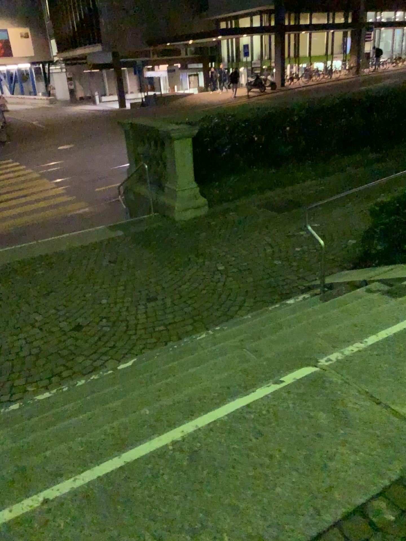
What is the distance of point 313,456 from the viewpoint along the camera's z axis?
1.74m

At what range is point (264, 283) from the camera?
4.89m

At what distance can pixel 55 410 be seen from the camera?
2828 millimetres

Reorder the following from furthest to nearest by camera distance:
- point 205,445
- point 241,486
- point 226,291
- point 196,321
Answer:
point 226,291 > point 196,321 > point 205,445 > point 241,486

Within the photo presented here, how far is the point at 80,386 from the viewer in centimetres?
325

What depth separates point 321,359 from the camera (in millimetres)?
2389

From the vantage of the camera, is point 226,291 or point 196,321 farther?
point 226,291

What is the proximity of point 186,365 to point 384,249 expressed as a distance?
9.19ft

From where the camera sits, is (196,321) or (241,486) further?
(196,321)

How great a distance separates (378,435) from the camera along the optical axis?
1816 millimetres

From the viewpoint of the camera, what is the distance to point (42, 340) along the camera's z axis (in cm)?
427

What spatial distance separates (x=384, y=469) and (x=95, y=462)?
1.14 m

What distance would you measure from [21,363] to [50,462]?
2.13 metres

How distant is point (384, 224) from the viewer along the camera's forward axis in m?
4.78

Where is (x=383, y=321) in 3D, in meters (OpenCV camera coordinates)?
(1.13, 0.35, 2.82)

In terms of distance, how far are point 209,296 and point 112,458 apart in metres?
3.05

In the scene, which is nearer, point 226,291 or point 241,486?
point 241,486

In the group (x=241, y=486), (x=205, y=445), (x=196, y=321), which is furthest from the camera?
(x=196, y=321)

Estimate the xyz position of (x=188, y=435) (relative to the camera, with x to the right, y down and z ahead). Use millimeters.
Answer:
(-59, 726, 1913)

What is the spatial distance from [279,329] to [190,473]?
167 cm

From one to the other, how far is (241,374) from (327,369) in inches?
20.2

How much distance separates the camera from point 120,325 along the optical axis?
173 inches

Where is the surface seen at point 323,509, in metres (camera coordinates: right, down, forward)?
(0.41, 0.83, 1.52)
